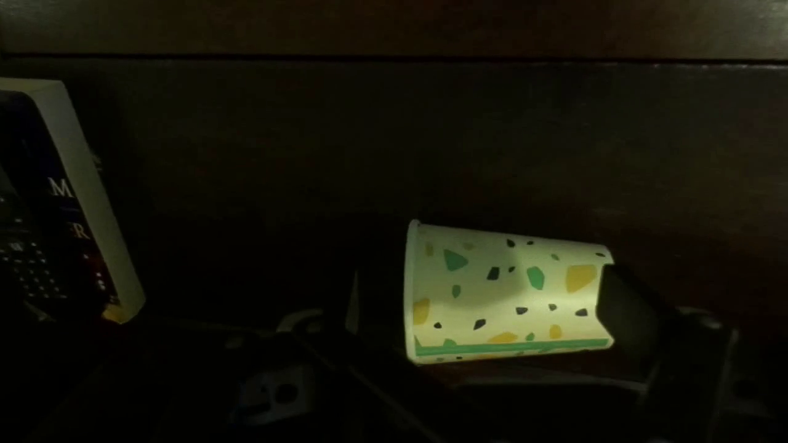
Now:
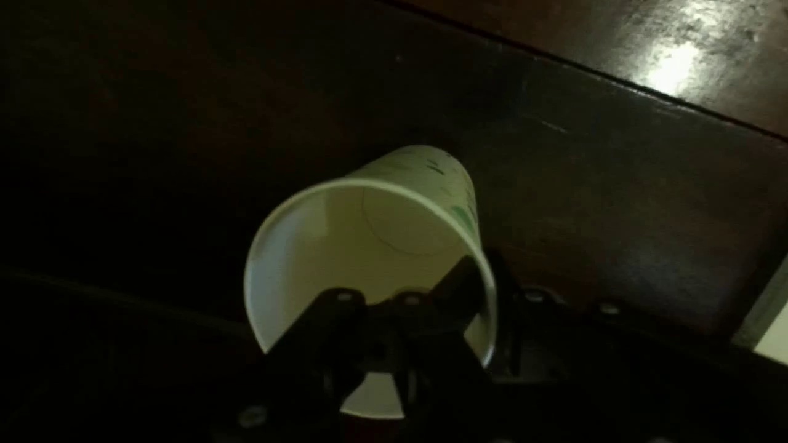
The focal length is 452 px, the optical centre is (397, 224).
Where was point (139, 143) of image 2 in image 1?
[232, 211]
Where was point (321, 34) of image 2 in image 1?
[332, 94]
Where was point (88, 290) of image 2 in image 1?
[232, 323]
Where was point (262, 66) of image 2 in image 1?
[297, 131]
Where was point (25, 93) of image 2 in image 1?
[154, 192]
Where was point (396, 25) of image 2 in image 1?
[391, 68]
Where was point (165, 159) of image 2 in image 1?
[253, 218]
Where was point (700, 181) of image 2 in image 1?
[767, 130]
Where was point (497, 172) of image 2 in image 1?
[525, 171]
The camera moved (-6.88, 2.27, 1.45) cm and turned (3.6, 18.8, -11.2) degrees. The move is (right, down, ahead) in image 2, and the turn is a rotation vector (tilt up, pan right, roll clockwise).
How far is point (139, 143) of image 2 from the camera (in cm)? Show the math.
Match in image 1: (232, 211)
Lens distortion: small
Corrected for the turn = (232, 211) rotated by (-3.6, -18.8, 11.2) degrees = (39, 185)
Disparity in x = 39 - 139 = -100 px
Pixels from centre = 39 - 397 = -358 px
Depth = (focal length × move right - pixels from centre × move ahead) / disparity = (452 × (-6.88) - (-358) × 1.45) / (-100) = (-3109.76 - (-519.1)) / (-100) = -2590.66 / (-100) = 25.9 cm
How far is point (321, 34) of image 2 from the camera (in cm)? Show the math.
Match in image 1: (332, 94)
Lens distortion: small
Corrected for the turn = (332, 94) rotated by (-3.6, -18.8, 11.2) degrees = (198, 87)
Disparity in x = 198 - 321 = -123 px
Pixels from centre = 198 - 397 = -199 px
Depth = (focal length × move right - pixels from centre × move ahead) / disparity = (452 × (-6.88) - (-199) × 1.45) / (-123) = (-3109.76 - (-288.55)) / (-123) = -2821.21 / (-123) = 22.9 cm
